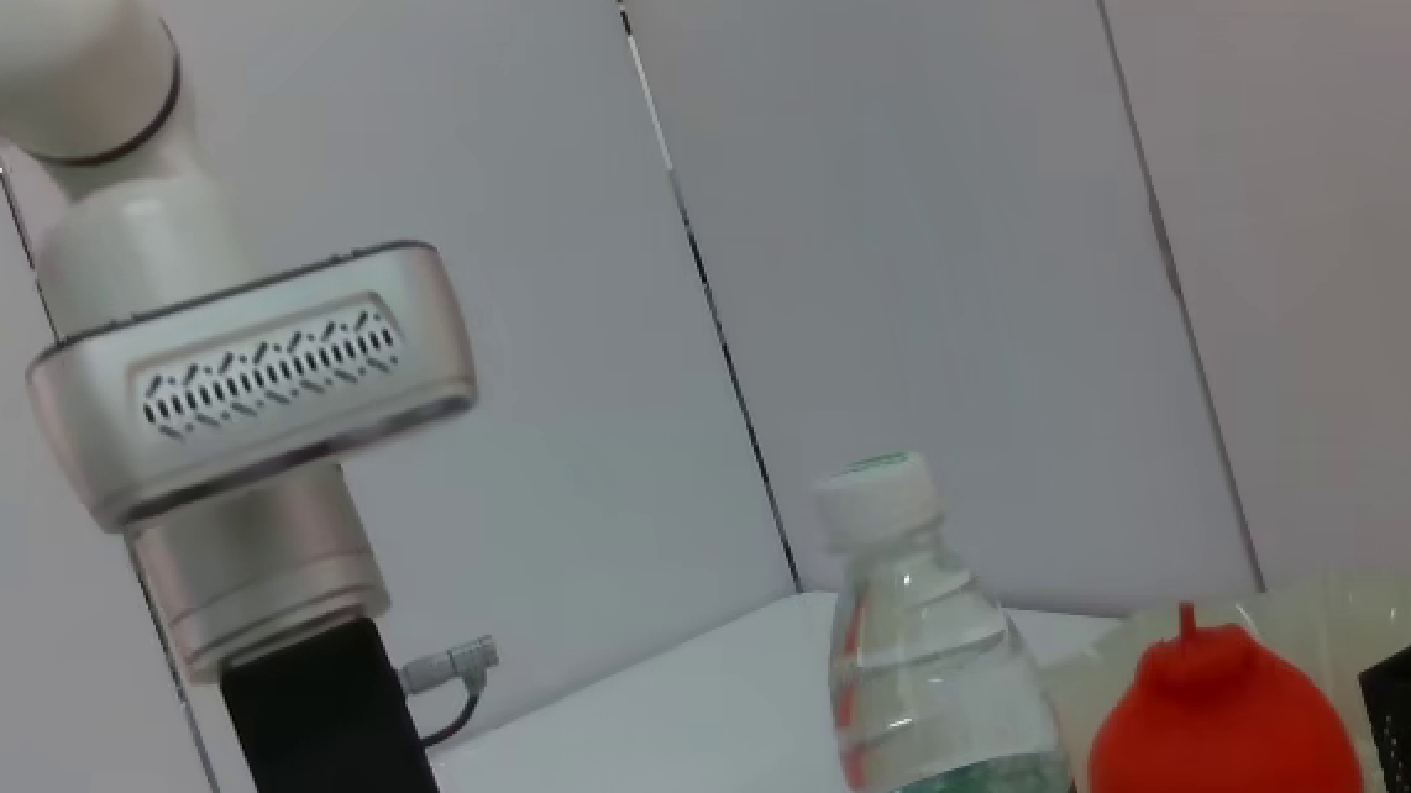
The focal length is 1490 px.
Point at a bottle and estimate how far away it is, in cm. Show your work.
Pixel: (955, 764)
Edges: (840, 760), (1042, 696)
Span in pixels = sqrt((1042 - 840)^2 + (760 - 696)^2) = 212 px
Real span: about 5.7 cm
Depth = focal length * real span / span in pixels = 1490 * 5.7 / 212 = 40.1 cm
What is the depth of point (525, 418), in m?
0.96
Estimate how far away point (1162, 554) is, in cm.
75.7
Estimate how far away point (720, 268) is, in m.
1.01
